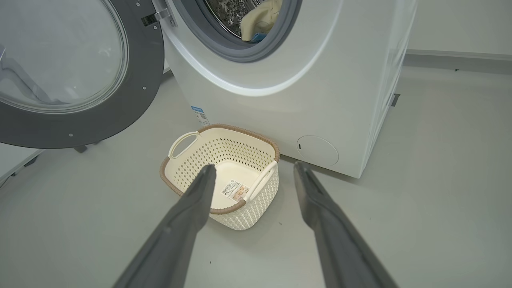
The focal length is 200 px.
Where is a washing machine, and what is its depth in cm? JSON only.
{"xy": [320, 80], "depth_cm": 37.3}
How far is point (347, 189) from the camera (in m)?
0.534
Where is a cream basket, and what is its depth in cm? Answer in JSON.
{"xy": [262, 192], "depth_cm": 45.2}
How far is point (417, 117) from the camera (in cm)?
65.7
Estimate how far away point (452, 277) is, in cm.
35.5
